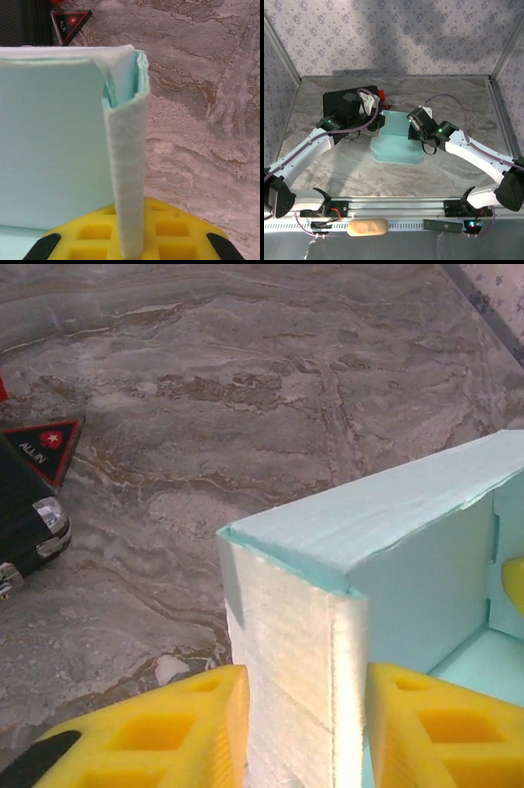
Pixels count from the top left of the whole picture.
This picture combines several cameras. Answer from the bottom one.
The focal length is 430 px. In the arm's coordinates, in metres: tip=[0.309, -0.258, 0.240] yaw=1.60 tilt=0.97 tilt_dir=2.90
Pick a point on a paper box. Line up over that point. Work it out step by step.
Paper box: at (426, 511)
Spot straight below the gripper: (304, 687)
Offset right in the image ≈ 0.018 m
Offset up in the image ≈ 0.033 m
Image right, in the arm's axes = (cos(yaw), sin(yaw)) = (cos(1.60), sin(1.60)) = (-0.029, 1.000)
Image up, in the arm's axes = (-sin(yaw), cos(yaw)) = (-1.000, -0.029)
Move = offset right * image right + offset up * image up = 0.018 * (-0.029, 1.000) + 0.033 * (-1.000, -0.029) = (-0.034, 0.017) m
Goal = tip + move = (0.309, -0.258) + (-0.034, 0.017) = (0.275, -0.241) m
Distance to move = sqrt((-0.034)^2 + 0.017^2) = 0.038 m
Lined up before the move (within 0.02 m)? 0.038 >= 0.02, so no
